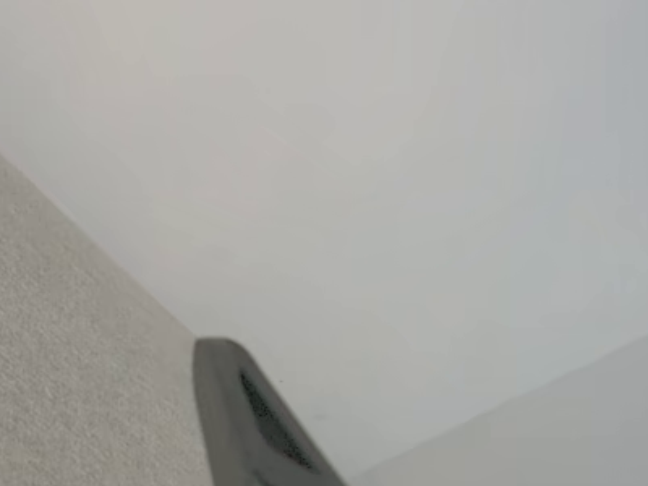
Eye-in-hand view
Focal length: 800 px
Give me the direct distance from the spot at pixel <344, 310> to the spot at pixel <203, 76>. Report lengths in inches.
10.4 in
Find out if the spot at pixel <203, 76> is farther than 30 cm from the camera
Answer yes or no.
yes
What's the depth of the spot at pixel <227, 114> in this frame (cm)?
60.4 cm
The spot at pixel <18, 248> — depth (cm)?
33.7 cm
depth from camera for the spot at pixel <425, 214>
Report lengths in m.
0.700 m
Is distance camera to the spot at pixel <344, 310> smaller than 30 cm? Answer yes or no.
no
